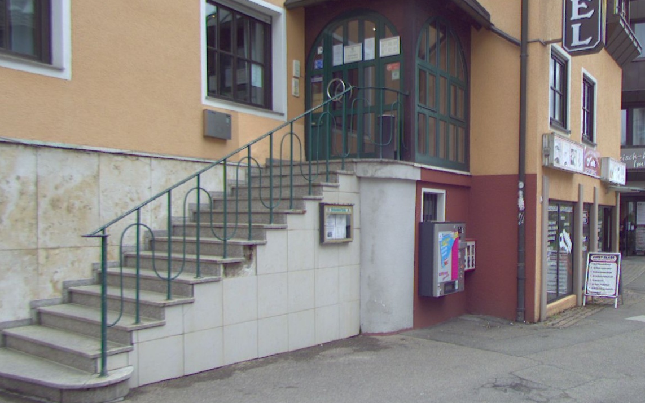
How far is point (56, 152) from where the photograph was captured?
6.11 meters

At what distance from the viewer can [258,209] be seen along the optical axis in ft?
21.5

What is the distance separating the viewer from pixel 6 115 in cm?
576

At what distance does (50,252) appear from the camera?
604 centimetres

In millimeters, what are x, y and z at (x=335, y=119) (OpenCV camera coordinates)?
(215, -1176, 8469)

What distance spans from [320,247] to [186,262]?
1.58 meters

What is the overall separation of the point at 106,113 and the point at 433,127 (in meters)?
5.29

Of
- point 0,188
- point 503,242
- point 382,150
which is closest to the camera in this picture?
point 0,188

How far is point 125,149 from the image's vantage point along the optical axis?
6.65 meters

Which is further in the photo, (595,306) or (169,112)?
(595,306)

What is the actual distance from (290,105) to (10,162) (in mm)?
3947

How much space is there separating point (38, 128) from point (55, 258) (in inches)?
49.7

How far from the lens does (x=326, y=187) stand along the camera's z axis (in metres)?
6.84

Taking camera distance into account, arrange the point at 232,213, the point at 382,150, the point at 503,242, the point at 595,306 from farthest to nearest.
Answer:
the point at 595,306, the point at 503,242, the point at 382,150, the point at 232,213

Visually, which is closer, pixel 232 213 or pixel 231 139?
pixel 232 213

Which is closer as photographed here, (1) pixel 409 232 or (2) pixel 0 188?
(2) pixel 0 188

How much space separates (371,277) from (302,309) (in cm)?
121

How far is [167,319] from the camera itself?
511 cm

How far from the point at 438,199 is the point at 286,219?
318 cm

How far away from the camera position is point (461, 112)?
30.6ft

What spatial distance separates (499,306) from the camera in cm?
880

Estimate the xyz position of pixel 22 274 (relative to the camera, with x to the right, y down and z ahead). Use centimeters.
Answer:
(-290, 70, 585)

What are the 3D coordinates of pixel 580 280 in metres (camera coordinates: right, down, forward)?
(5.00, 1.47, 10.31)
